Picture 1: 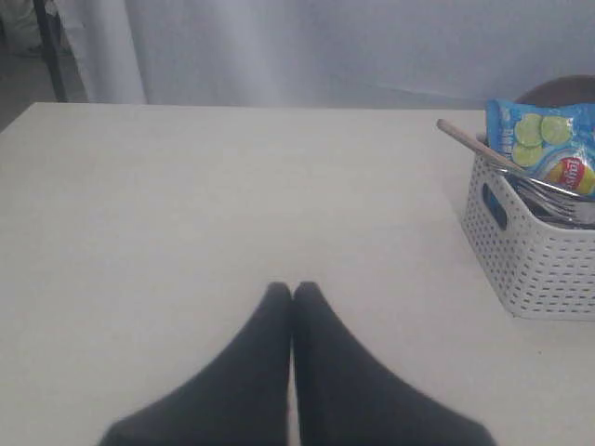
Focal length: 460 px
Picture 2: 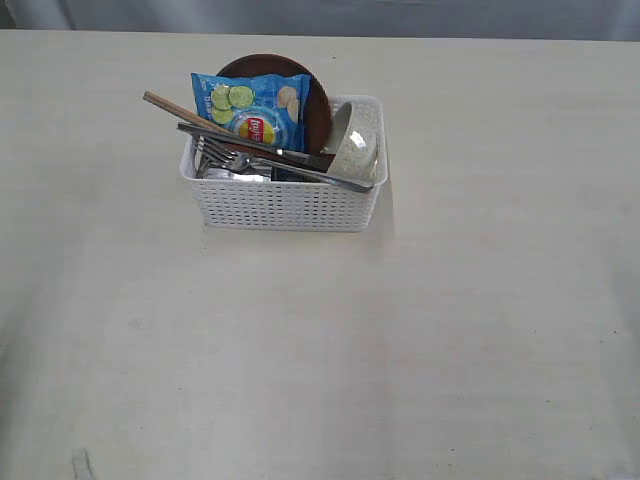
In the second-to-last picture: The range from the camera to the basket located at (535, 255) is 0.324 m.
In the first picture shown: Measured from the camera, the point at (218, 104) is 0.797 m away.
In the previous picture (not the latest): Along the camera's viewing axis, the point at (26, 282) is 0.380 m out.
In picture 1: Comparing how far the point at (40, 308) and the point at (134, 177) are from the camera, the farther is the point at (134, 177).
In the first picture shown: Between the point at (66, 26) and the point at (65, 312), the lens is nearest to the point at (65, 312).
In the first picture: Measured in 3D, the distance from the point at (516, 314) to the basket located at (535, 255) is 0.058 m.
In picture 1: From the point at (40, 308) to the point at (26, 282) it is 0.036 m.
